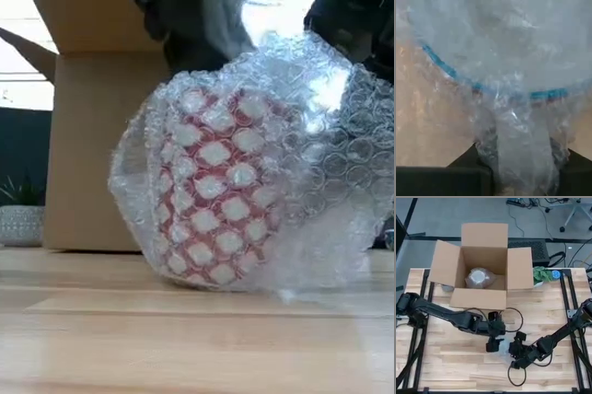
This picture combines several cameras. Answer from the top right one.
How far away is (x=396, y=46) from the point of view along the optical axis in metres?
0.183

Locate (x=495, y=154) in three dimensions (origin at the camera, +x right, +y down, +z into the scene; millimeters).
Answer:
(1, 21, 66)

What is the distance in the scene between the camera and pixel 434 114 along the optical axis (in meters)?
0.147

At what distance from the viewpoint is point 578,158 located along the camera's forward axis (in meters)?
0.062

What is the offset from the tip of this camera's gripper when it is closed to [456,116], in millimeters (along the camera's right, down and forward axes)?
(-41, -3, 38)

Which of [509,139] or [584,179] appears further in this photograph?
[509,139]

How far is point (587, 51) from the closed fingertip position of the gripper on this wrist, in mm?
135

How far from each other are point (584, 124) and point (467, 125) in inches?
3.90

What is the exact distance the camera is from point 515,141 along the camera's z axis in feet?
0.233

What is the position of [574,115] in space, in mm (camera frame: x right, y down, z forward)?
(69, 15, 152)

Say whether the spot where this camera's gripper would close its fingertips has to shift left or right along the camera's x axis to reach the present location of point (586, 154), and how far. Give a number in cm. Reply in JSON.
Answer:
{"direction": "right", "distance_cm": 6.4}

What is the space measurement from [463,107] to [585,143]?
106 millimetres

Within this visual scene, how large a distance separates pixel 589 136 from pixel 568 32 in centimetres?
11.7

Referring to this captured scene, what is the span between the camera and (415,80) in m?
0.163

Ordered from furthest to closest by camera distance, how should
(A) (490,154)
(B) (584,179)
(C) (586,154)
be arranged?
(C) (586,154) → (A) (490,154) → (B) (584,179)

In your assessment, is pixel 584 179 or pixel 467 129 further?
pixel 467 129

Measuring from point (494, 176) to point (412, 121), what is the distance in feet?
0.348

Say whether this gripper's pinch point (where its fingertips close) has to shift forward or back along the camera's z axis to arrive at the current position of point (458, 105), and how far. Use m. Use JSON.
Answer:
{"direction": "forward", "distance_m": 0.043}

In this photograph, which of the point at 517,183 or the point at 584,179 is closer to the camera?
the point at 584,179

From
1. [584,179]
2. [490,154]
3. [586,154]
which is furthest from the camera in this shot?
[586,154]

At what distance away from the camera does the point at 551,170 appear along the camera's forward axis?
0.202ft

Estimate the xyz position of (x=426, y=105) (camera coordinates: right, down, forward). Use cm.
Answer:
(-5.8, 0.7, 15.1)

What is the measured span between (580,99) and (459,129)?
0.358 ft

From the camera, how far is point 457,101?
154mm

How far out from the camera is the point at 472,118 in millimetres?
146

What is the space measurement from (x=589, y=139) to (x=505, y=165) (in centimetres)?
10.9

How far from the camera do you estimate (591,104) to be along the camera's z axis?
0.516 ft
